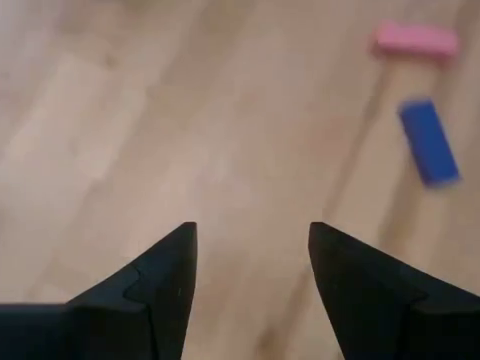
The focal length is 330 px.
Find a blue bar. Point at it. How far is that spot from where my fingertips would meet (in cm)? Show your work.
Where the fingertips would meet: at (250, 239), depth ≈ 11.0 cm
Blue bar: at (421, 121), depth ≈ 28.4 cm
Ahead = object depth − fingertip depth = 28.4 − 11.0 = 17.4 cm
Right of the fingertips ≈ 16.7 cm
Down from the fingertips ≈ -7.4 cm
Total distance = √(ahead² + right² + down²) = √(17.4² + 16.7² + (-7.4)²) = 25.2 cm
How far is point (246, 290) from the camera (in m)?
0.26
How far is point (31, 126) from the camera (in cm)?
29.2
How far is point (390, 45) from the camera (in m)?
0.30
